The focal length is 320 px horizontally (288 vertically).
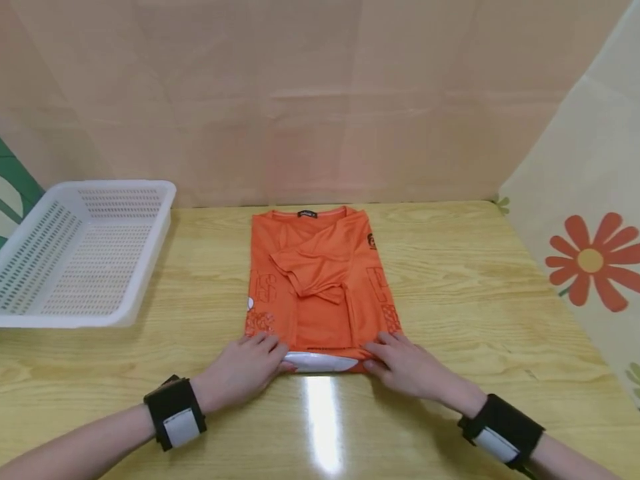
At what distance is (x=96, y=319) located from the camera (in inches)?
16.77

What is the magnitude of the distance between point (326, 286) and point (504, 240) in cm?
40.1

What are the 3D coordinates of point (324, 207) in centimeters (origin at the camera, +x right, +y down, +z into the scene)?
(0.8, -8.2, 73.0)

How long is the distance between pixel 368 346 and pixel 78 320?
42.7 centimetres

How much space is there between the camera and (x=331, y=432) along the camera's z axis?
84.74 inches

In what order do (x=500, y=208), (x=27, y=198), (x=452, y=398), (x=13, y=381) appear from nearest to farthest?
(x=452, y=398) → (x=13, y=381) → (x=27, y=198) → (x=500, y=208)

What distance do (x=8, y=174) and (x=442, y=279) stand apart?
2.769 ft

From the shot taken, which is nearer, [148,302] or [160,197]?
[148,302]

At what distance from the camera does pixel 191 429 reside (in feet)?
1.132

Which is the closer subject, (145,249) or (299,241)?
(145,249)

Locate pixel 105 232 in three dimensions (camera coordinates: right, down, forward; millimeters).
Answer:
(-479, -19, 654)

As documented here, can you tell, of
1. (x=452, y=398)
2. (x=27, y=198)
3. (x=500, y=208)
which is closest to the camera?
(x=452, y=398)

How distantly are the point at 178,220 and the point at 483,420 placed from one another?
2.105 feet

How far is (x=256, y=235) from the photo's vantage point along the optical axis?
2.172 ft

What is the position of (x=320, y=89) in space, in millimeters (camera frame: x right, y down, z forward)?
(0, -270, 518)

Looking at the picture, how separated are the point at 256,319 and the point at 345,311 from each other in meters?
0.154

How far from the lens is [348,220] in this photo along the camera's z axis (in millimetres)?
702

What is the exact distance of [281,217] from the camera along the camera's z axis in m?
0.696

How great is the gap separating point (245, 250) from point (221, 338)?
8.04 inches

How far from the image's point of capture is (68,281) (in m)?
0.557

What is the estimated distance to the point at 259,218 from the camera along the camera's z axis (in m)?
0.685

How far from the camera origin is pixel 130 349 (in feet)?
1.597

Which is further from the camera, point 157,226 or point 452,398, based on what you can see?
point 157,226
